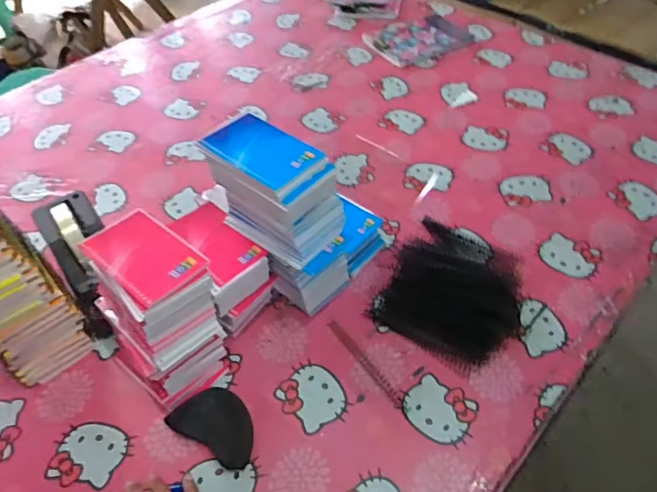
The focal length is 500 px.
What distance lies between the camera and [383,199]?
82.8cm

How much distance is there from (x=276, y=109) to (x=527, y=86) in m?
0.52

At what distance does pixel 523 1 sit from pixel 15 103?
73.21 inches

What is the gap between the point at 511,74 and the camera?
1060 millimetres

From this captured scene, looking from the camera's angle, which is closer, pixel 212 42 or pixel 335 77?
pixel 335 77

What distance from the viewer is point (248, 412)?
59.2cm

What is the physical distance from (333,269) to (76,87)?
31.60 inches

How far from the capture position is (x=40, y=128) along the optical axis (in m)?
1.01

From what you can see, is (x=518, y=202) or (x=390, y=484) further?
(x=518, y=202)

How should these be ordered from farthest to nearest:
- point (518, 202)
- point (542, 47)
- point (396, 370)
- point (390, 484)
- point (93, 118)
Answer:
point (542, 47) → point (93, 118) → point (518, 202) → point (396, 370) → point (390, 484)

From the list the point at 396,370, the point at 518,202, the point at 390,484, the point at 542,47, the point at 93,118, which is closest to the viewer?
the point at 390,484

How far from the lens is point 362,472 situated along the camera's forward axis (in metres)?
0.55

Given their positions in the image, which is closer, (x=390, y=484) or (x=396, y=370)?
(x=390, y=484)

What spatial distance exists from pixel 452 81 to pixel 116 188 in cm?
69.7

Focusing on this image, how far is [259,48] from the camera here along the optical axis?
1.17 metres

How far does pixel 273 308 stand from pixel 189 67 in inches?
27.32

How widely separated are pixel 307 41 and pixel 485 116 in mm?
475

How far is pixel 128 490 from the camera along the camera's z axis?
0.53 m

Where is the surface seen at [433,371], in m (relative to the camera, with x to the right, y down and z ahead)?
(0.132, 0.158, 0.631)

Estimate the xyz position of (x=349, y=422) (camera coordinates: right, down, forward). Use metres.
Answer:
(0.025, 0.207, 0.589)

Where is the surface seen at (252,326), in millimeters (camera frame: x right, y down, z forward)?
(-102, 109, 678)

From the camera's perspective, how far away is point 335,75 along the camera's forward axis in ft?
3.54

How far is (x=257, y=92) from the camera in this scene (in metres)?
1.05
